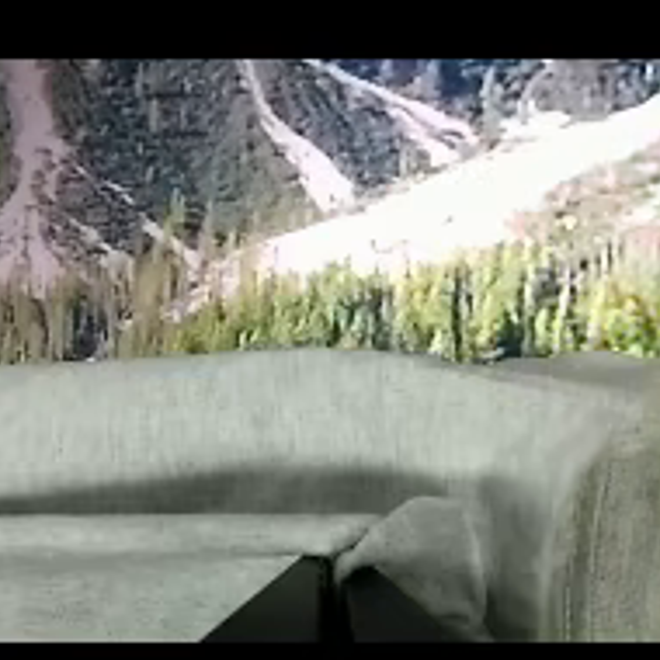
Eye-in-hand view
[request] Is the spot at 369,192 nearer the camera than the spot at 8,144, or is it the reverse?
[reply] The spot at 369,192.
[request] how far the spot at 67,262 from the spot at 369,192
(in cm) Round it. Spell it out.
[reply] Thirteen centimetres.
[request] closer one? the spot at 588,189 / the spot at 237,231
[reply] The spot at 588,189.
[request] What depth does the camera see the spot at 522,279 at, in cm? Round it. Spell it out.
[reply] Twenty-seven centimetres.
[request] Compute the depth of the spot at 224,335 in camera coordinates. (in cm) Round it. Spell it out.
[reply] Thirty-one centimetres.
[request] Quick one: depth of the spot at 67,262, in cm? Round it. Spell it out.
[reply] Thirty-three centimetres.
